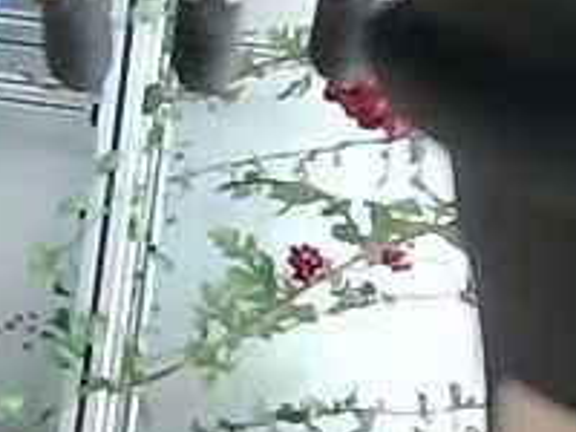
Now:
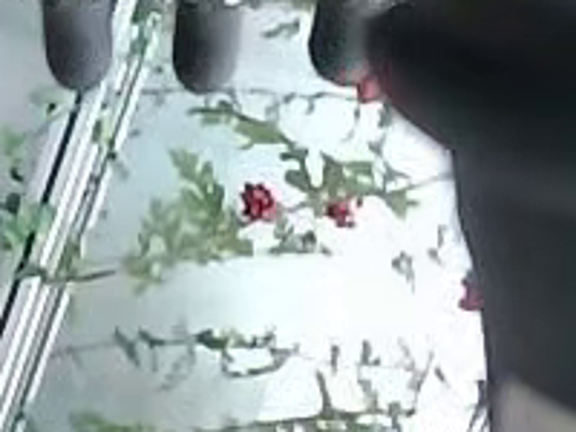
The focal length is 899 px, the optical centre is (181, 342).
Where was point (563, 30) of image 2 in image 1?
on the gripper
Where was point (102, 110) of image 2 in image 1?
[133, 207]
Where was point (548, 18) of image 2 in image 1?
on the gripper
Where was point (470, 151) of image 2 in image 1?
on the gripper
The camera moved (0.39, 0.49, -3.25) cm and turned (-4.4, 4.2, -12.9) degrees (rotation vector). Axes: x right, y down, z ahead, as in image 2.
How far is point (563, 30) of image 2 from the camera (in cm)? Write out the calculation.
Same point in image 1: it moves with the camera, so can't triangulate
Estimated depth ≈ 6.2 cm
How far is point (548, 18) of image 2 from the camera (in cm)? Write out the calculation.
Same point in image 1: it moves with the camera, so can't triangulate
Estimated depth ≈ 6.3 cm
